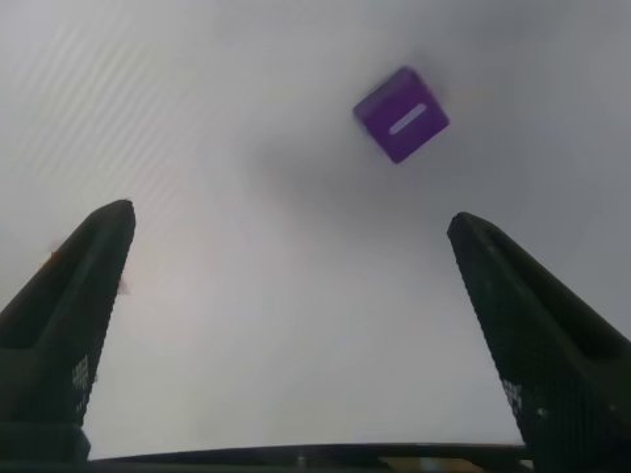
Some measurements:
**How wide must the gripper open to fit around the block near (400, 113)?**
The block near (400, 113) is approximately 30 mm in width.

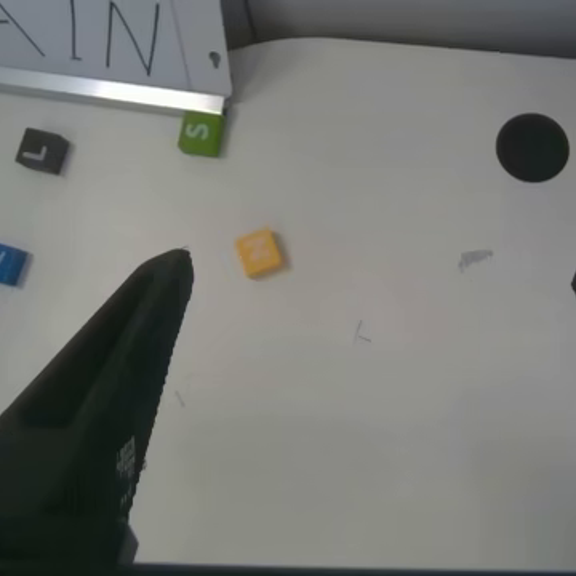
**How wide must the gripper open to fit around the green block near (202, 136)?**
The green block near (202, 136) is approximately 32 mm in width.

